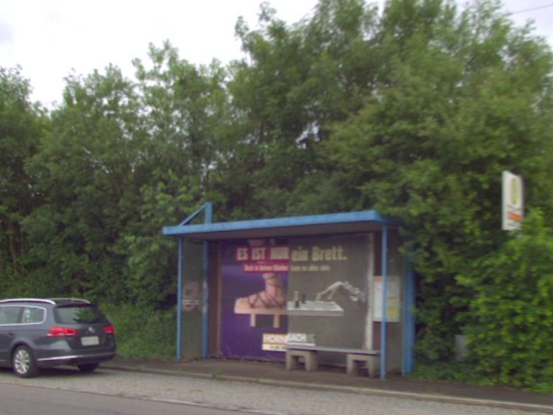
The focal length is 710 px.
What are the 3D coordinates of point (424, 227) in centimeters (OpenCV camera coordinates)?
(254, 36, 1269)

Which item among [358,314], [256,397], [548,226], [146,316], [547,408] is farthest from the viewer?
[146,316]

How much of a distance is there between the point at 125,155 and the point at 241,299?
527 centimetres

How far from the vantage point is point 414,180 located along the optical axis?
12.3 metres

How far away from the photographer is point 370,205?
14690 mm

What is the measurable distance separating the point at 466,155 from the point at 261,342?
224 inches

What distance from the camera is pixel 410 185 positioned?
12817 mm

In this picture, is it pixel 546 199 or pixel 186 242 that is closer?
pixel 546 199

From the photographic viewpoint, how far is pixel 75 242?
71.1 feet

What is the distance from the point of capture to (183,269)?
1542 cm

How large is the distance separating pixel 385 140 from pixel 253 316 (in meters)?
4.74

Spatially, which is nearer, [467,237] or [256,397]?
[256,397]

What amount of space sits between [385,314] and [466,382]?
172 centimetres

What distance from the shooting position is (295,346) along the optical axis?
14085 mm

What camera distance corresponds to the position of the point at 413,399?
35.2 feet

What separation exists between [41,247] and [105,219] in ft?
9.11

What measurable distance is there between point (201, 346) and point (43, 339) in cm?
393

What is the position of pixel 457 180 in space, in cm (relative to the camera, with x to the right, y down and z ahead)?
(293, -41, 1211)

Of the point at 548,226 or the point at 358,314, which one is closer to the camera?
the point at 548,226

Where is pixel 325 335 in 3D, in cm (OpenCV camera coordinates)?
(97, 249, 1413)

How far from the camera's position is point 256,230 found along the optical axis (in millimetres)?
13838

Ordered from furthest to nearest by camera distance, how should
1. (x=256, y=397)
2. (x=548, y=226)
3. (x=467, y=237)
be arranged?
(x=467, y=237) → (x=548, y=226) → (x=256, y=397)

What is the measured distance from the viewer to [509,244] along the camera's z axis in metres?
11.8
